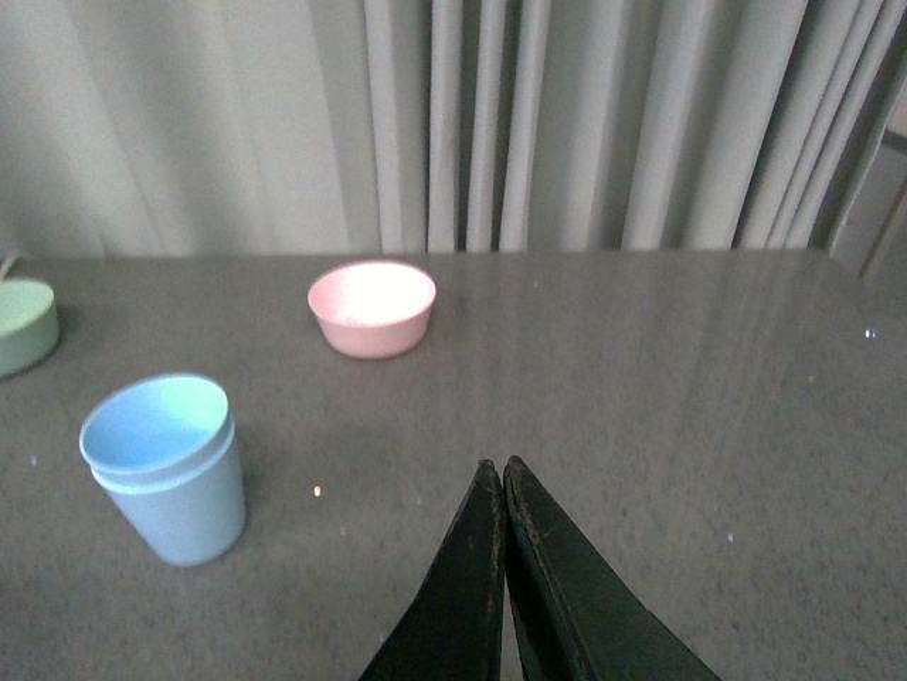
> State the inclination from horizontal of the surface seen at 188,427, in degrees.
83
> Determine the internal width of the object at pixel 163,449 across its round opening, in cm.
7.0
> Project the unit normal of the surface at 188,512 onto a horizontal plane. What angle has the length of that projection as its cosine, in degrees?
5
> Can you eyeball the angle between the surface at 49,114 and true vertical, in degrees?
3
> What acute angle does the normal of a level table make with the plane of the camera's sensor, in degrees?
34
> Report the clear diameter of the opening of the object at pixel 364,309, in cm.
11.2
